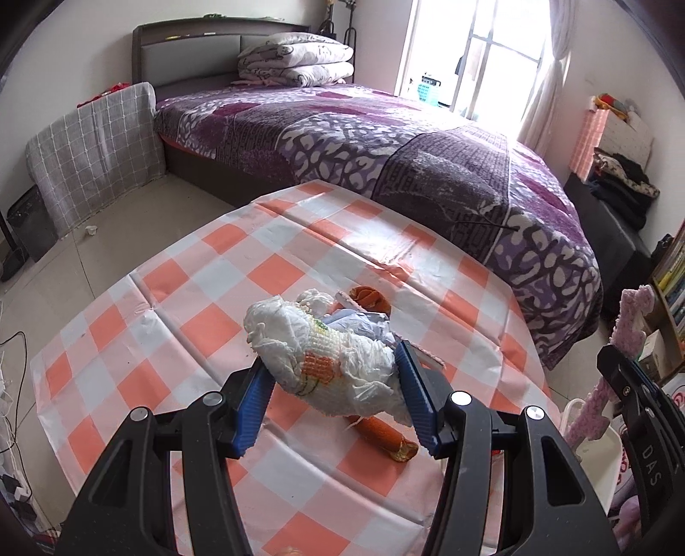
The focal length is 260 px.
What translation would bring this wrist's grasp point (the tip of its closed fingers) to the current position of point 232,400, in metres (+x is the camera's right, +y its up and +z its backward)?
(-0.033, -0.003, 0.057)

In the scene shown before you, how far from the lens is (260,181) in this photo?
68.9 centimetres

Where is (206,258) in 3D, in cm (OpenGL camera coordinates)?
(-18.5, 3.4, -34.1)

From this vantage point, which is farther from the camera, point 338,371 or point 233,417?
point 338,371

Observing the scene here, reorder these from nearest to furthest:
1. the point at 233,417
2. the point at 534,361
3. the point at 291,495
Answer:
the point at 233,417, the point at 291,495, the point at 534,361

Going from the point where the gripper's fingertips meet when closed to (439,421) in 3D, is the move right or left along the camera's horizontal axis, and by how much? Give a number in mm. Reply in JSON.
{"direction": "right", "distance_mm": 31}

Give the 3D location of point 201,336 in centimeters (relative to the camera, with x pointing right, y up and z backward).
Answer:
(-15.3, -6.0, -26.6)

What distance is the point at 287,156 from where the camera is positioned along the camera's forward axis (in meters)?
0.591

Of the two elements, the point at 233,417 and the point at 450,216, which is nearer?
the point at 233,417

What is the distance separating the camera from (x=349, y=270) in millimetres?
355

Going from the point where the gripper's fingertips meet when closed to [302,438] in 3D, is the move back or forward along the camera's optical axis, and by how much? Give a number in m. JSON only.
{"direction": "forward", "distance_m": 0.083}

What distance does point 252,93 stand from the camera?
100.7cm

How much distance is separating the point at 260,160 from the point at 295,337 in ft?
2.209

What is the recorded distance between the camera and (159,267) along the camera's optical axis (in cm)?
31.6

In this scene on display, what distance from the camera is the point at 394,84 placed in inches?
76.42

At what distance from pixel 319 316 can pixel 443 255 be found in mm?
254

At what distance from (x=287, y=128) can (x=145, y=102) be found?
853 millimetres

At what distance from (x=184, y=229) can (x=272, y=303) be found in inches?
34.32

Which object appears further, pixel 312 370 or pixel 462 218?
pixel 462 218

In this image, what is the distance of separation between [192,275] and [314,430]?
0.249 m

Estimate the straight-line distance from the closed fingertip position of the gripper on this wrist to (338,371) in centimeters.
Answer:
3.1

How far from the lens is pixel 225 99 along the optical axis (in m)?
0.871

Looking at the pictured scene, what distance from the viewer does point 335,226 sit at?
0.415 metres

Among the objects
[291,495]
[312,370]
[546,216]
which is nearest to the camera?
[312,370]

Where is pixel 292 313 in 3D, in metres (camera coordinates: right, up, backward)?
(-0.018, -0.012, -0.103)

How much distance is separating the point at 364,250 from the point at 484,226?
24.7 centimetres

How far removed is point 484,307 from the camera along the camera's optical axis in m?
0.349
